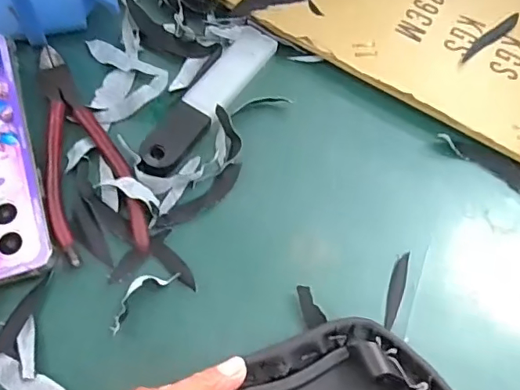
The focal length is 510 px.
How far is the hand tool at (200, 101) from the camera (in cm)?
33.7
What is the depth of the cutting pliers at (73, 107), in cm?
31.7
